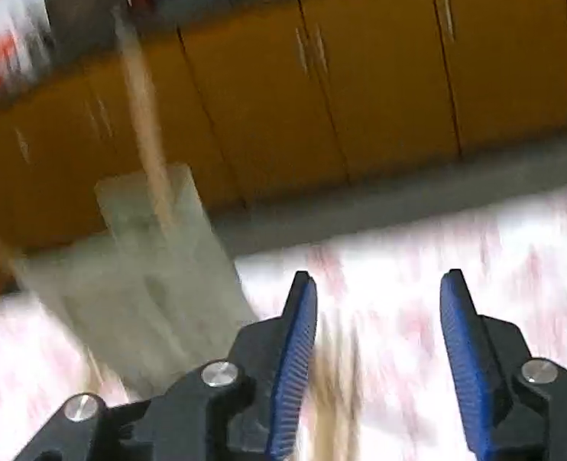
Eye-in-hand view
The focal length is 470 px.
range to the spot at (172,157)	1.58 metres
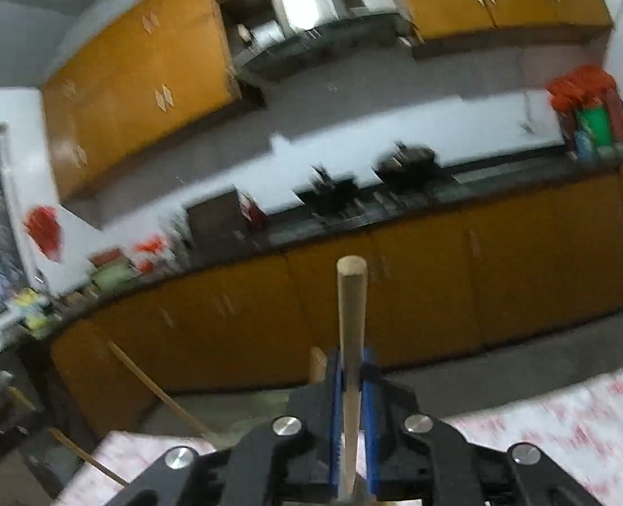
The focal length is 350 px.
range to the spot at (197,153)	2.14 metres
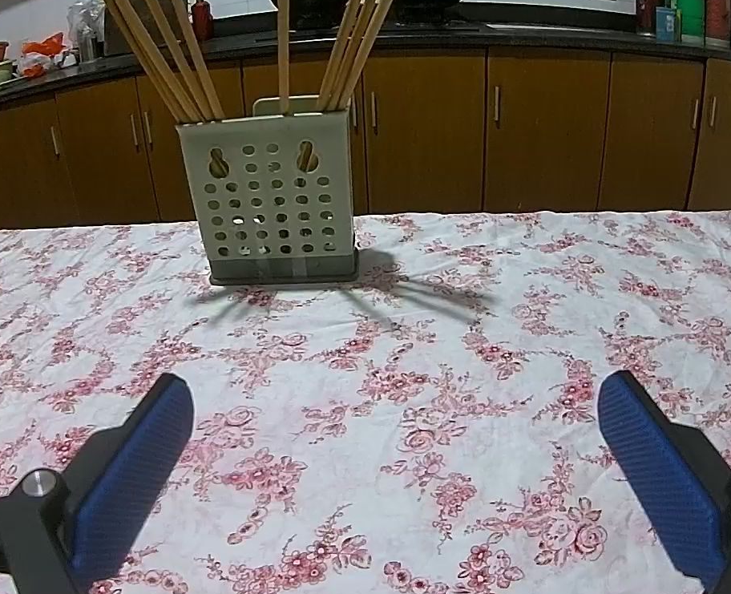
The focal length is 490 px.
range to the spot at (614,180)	1.53 metres
